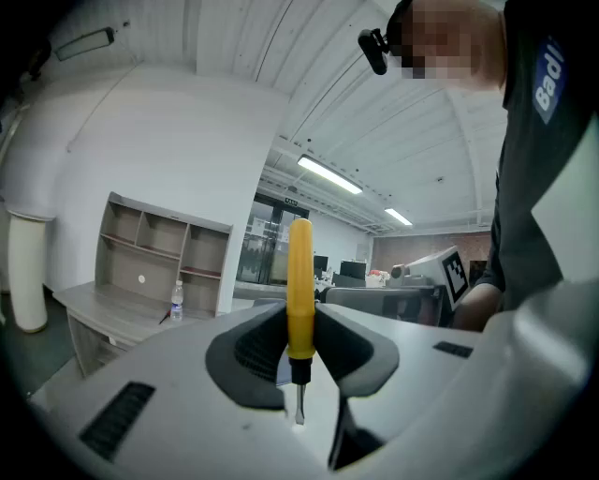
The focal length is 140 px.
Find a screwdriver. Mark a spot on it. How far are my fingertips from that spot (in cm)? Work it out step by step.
Where the fingertips would meet: at (308, 303), depth ≈ 11.0 cm
Screwdriver: at (300, 267), depth ≈ 9.7 cm
Ahead = object depth - fingertip depth = 9.7 - 11.0 = -1.3 cm
Right of the fingertips ≈ -0.7 cm
Down from the fingertips ≈ -3.3 cm
Straight-line distance = √(ahead² + right² + down²) = √((-1.3)² + (-0.7)² + (-3.3)²) = 3.6 cm
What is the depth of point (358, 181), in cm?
248.7
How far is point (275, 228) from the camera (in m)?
3.665
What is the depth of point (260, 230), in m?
3.498
